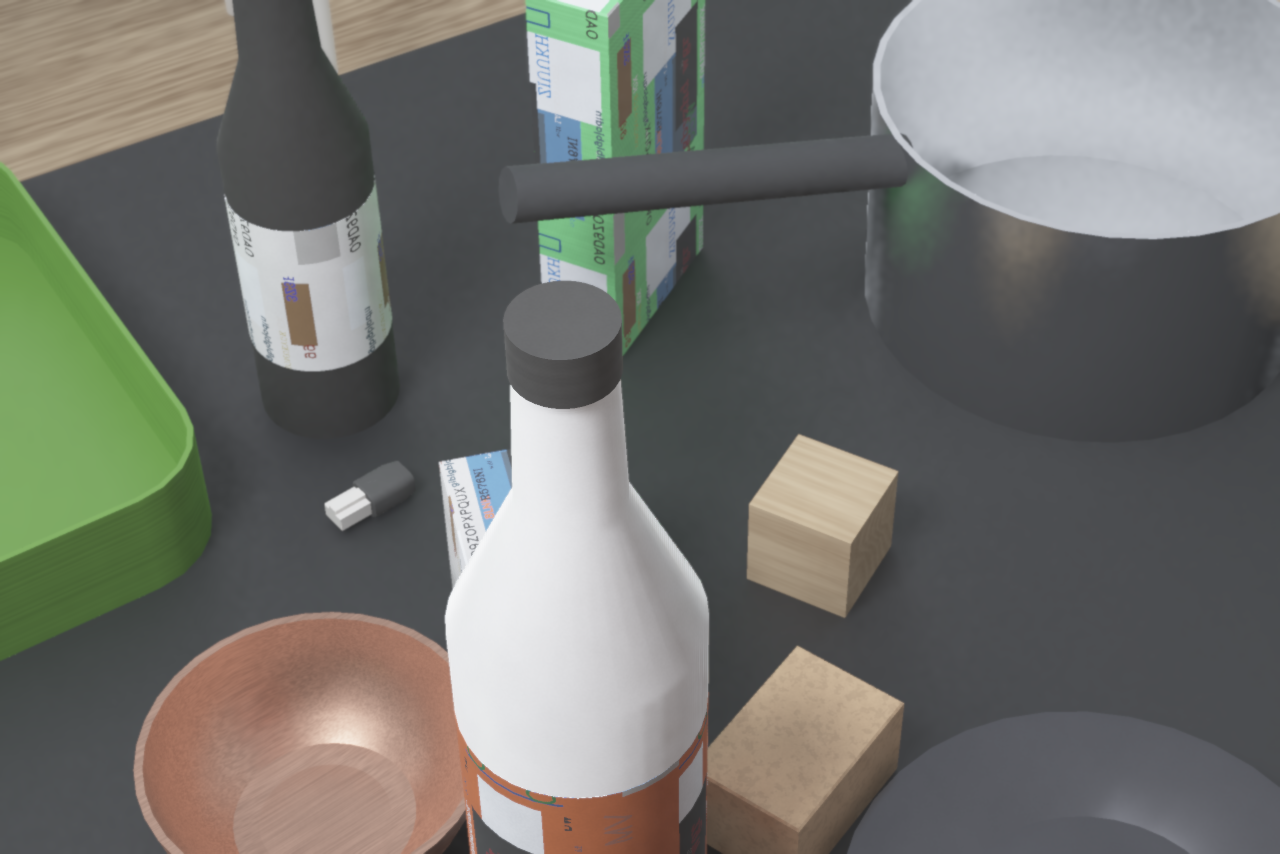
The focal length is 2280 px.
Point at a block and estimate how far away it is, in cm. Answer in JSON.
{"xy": [821, 525], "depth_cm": 87.4}
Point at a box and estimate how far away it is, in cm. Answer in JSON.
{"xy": [800, 760], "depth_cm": 79.9}
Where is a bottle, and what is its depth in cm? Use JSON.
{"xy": [577, 618], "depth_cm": 61.8}
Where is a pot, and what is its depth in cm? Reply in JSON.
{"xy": [1053, 151], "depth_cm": 109.5}
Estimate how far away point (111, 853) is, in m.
0.823
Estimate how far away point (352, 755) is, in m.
0.847
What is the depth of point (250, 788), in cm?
83.7
